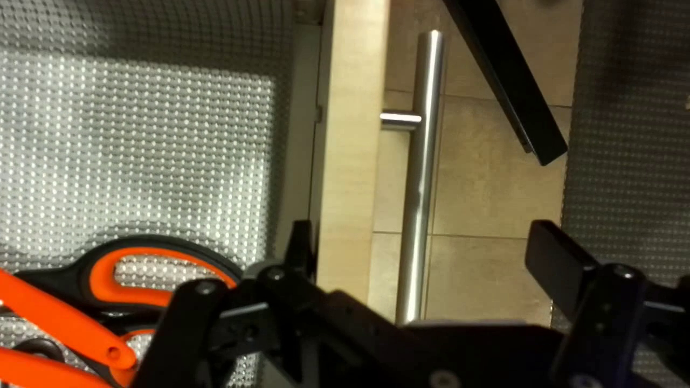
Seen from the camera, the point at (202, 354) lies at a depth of 85 millimeters.
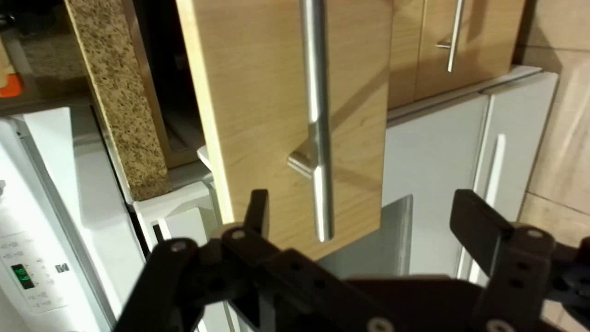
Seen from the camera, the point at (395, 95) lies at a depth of 568 millimeters.
